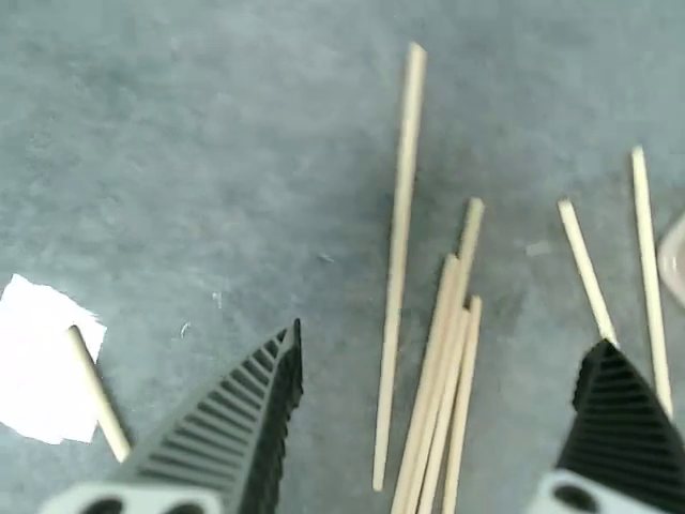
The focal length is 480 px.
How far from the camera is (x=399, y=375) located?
0.216 metres

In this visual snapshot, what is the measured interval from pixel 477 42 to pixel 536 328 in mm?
131

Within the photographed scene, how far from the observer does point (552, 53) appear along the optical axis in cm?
21.5

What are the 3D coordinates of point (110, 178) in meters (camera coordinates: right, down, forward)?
(-0.088, -0.031, 0.186)

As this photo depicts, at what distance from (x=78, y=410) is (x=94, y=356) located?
2.3 centimetres

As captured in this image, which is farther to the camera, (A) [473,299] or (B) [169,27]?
(A) [473,299]

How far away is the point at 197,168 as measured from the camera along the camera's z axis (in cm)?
19.1

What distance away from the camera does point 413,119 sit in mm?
204

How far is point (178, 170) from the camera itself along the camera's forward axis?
19.0cm

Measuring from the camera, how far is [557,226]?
0.733 ft

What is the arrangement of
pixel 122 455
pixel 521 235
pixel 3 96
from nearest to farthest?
1. pixel 3 96
2. pixel 122 455
3. pixel 521 235

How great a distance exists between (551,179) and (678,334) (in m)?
0.106

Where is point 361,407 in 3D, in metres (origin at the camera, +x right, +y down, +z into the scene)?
(0.009, 0.066, 0.214)

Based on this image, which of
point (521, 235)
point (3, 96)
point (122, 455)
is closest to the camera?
point (3, 96)

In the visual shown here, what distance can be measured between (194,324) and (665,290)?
0.223 metres

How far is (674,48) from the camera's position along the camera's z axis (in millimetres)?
226

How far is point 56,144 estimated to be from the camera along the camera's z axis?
0.593 feet

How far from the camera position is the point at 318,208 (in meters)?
0.202

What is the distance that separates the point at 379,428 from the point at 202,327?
8.8 centimetres

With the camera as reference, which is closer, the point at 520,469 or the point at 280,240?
the point at 280,240

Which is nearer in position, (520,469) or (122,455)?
(122,455)

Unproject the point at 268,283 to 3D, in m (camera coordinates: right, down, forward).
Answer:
(-0.030, 0.010, 0.201)

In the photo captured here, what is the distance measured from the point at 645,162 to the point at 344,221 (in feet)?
0.484
